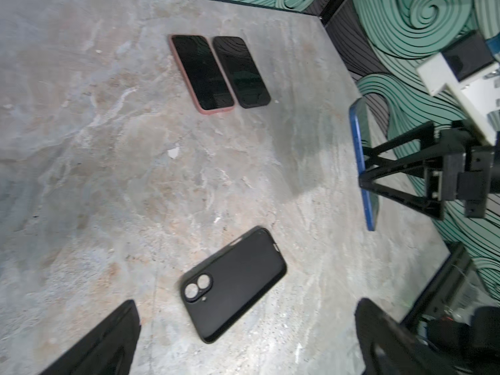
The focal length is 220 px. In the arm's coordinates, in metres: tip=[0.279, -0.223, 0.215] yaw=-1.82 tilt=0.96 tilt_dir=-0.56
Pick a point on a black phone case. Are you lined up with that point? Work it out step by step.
Black phone case: at (244, 269)
Where the gripper would land if it went straight down: (171, 298)
Gap right in the image ≈ 0.095 m
Gap up in the image ≈ 0.035 m
Image right, in the arm's axes = (cos(yaw), sin(yaw)) = (cos(-1.82), sin(-1.82)) = (-0.247, -0.969)
Image up, in the arm's axes = (-sin(yaw), cos(yaw)) = (0.969, -0.247)
Move = gap right × image right + gap up × image up = 0.095 × (-0.247, -0.969) + 0.035 × (0.969, -0.247) = (0.010, -0.101) m
Target = tip + move = (0.279, -0.223) + (0.010, -0.101) = (0.289, -0.324) m
Distance to move = √(0.010² + (-0.101)²) = 0.101 m
Lined up (within 0.02 m)? 0.101 ≥ 0.02, so no
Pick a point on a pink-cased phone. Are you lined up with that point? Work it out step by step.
Pink-cased phone: at (191, 91)
Where the gripper would land if it went straight down: (171, 298)
Gap right in the image ≈ -0.007 m (as if seen from straight overhead; perspective puts the point's pixel right of the landing spot)
Gap up in the image ≈ 0.291 m
Image right, in the arm's axes = (cos(yaw), sin(yaw)) = (cos(-1.82), sin(-1.82)) = (-0.247, -0.969)
Image up, in the arm's axes = (-sin(yaw), cos(yaw)) = (0.969, -0.247)
Move = gap right × image right + gap up × image up = -0.007 × (-0.247, -0.969) + 0.291 × (0.969, -0.247) = (0.284, -0.065) m
Target = tip + move = (0.279, -0.223) + (0.284, -0.065) = (0.563, -0.288) m
Distance to move = √(0.284² + (-0.065)²) = 0.291 m
Lined up (within 0.02 m)? 0.291 ≥ 0.02, so no
